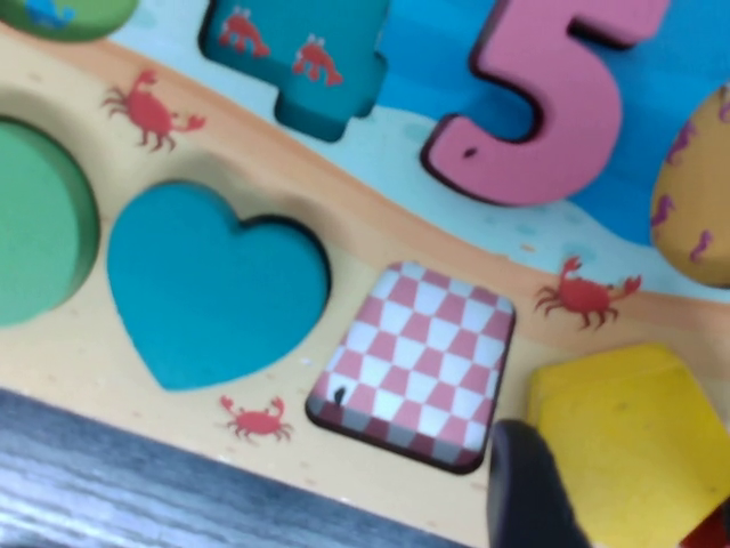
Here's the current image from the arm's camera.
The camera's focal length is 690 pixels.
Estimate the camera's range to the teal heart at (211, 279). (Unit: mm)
90 mm
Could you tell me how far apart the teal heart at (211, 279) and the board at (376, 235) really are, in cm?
2.3 cm
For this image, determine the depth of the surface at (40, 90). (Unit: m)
0.090 m
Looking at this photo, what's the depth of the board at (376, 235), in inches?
3.7 in
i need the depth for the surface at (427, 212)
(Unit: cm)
9.3 cm
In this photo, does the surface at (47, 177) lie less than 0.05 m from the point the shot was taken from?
no
